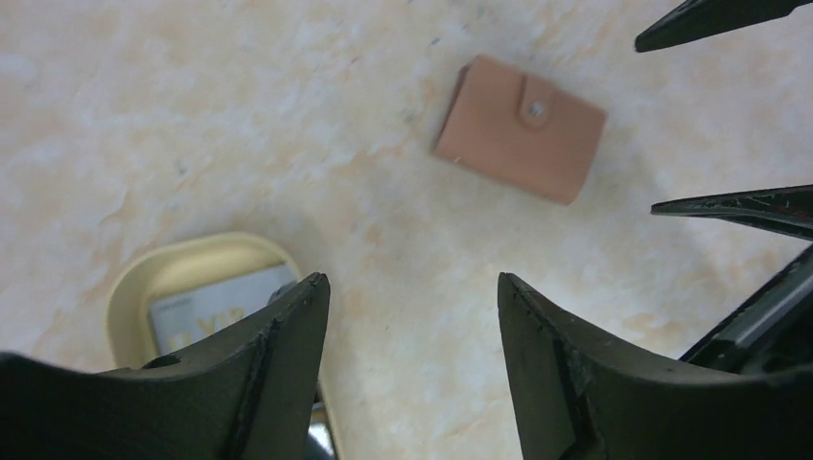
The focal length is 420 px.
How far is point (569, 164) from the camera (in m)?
0.289
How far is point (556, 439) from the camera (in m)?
0.089
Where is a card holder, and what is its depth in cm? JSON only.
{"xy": [521, 133], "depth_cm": 28.7}
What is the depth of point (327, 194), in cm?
27.9
